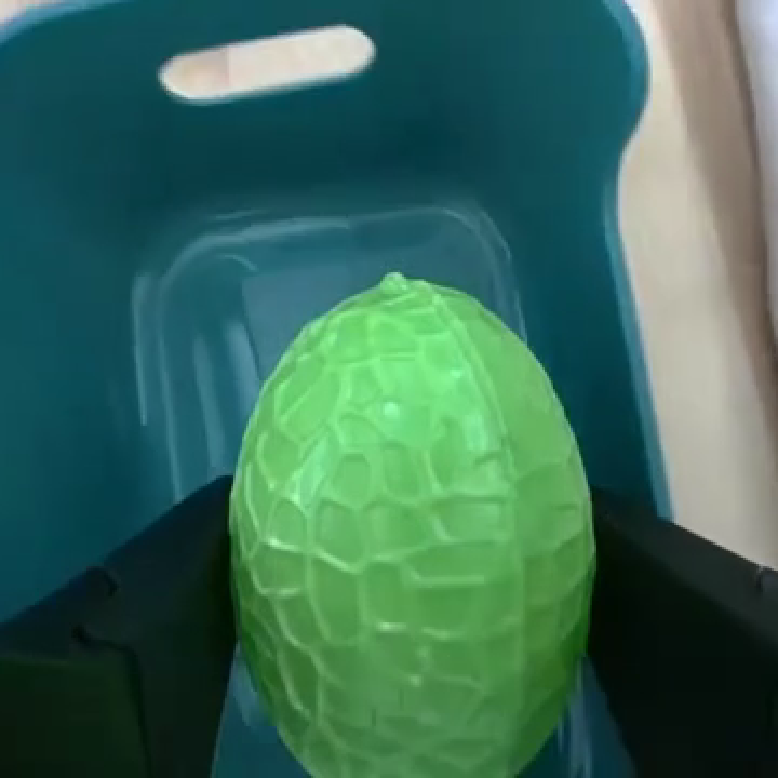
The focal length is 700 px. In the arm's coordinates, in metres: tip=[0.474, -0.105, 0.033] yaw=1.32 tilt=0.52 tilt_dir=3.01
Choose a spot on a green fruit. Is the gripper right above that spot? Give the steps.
Green fruit: pixel (416, 541)
Spot straight below the gripper: (416, 517)
Offset right in the image ≈ 0.000 m
Offset up in the image ≈ -0.002 m
Image right, in the arm's axes = (cos(yaw), sin(yaw)) = (cos(1.32), sin(1.32)) = (0.248, 0.969)
Image up, in the arm's axes = (-sin(yaw), cos(yaw)) = (-0.969, 0.248)
Move = offset right · image right + offset up · image up = 0.000 · (0.248, 0.969) + (-0.002) · (-0.969, 0.248) = (0.002, 0.000) m
Goal = tip + move = (0.474, -0.105) + (0.002, 0.000) = (0.476, -0.105) m
Length of the move = √(0.002² + 0.000²) = 0.002 m
Lined up (within 0.02 m)? 0.002 < 0.02, so yes
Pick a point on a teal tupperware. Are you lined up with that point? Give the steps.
Teal tupperware: pixel (137, 225)
Spot straight below the gripper: (416, 517)
Offset right in the image ≈ -0.052 m
Offset up in the image ≈ 0.056 m
Image right, in the arm's axes = (cos(yaw), sin(yaw)) = (cos(1.32), sin(1.32)) = (0.248, 0.969)
Image up, in the arm's axes = (-sin(yaw), cos(yaw)) = (-0.969, 0.248)
Move = offset right · image right + offset up · image up = -0.052 · (0.248, 0.969) + 0.056 · (-0.969, 0.248) = (-0.067, -0.036) m
Goal = tip + move = (0.474, -0.105) + (-0.067, -0.036) = (0.407, -0.141) m
Length of the move = √((-0.067)² + (-0.036)²) = 0.076 m
Lined up (within 0.02 m)? 0.076 ≥ 0.02, so no
